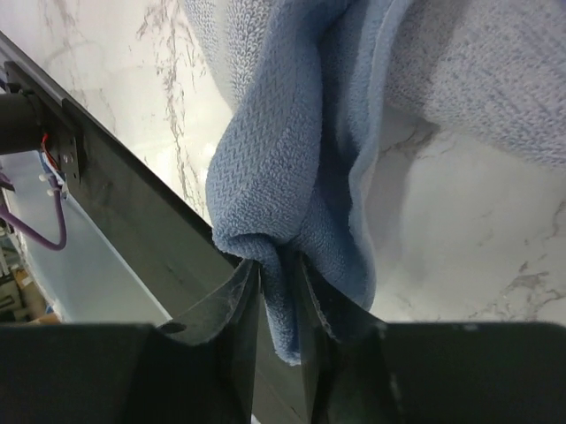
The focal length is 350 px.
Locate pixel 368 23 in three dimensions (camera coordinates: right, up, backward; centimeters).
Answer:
(2.8, 6.0, -10.9)

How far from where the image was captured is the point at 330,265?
134 mm

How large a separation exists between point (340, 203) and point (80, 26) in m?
0.277

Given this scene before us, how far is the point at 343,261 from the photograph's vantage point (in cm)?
13.6

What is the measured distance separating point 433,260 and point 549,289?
37 mm

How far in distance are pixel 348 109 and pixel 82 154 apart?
318 millimetres

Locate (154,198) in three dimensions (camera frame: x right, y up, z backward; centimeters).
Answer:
(-10.1, 1.1, -27.3)

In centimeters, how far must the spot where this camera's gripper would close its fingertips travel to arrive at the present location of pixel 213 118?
9.7

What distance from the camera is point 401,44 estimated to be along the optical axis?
11.0cm

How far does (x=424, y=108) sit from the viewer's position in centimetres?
11.5

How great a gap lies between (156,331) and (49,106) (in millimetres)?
410

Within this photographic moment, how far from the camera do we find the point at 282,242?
12.8 cm

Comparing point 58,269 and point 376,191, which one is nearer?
point 376,191

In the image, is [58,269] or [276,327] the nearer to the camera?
[276,327]

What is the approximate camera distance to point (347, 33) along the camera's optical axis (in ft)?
0.379

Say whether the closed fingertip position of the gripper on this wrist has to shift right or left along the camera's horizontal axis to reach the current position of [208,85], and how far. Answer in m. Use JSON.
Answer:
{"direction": "left", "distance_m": 0.039}

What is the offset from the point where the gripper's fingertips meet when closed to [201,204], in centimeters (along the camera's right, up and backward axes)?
(-5.2, 2.6, -8.6)

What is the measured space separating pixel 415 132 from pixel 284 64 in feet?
0.172

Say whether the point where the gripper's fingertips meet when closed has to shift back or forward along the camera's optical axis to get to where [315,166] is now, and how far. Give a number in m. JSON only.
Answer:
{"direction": "back", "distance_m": 0.029}

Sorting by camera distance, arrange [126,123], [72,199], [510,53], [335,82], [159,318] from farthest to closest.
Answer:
[72,199]
[159,318]
[126,123]
[335,82]
[510,53]

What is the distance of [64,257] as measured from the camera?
552mm

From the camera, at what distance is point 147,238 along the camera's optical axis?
304 mm

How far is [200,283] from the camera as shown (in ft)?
0.860

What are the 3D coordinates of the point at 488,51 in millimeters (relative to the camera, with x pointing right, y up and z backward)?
(61, 48, -101)

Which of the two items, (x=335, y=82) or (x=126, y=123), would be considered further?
(x=126, y=123)

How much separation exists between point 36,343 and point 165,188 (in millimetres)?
239

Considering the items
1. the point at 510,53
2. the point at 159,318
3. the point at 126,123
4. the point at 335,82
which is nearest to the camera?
the point at 510,53
